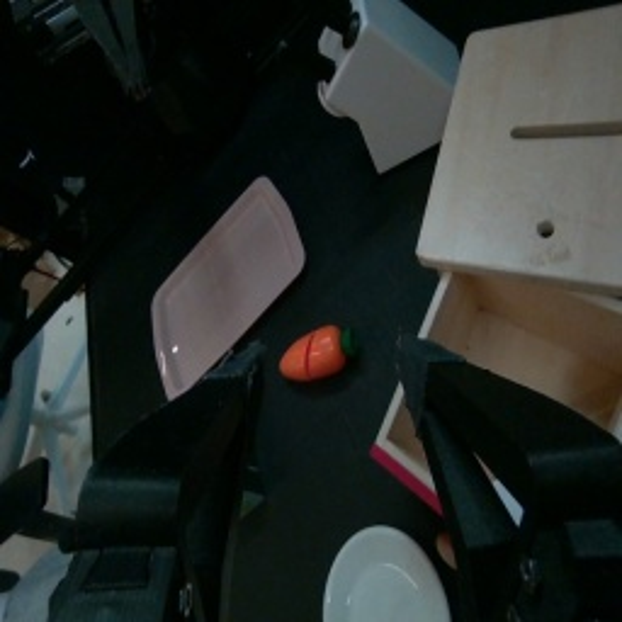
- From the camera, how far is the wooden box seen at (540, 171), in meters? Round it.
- 0.23m.
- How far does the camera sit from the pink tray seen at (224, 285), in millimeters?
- 489mm.
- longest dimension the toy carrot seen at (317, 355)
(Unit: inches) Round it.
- 3in.
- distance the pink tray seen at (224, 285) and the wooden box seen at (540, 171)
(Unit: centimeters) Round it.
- 36cm.
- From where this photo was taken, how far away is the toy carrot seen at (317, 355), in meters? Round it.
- 0.36m.
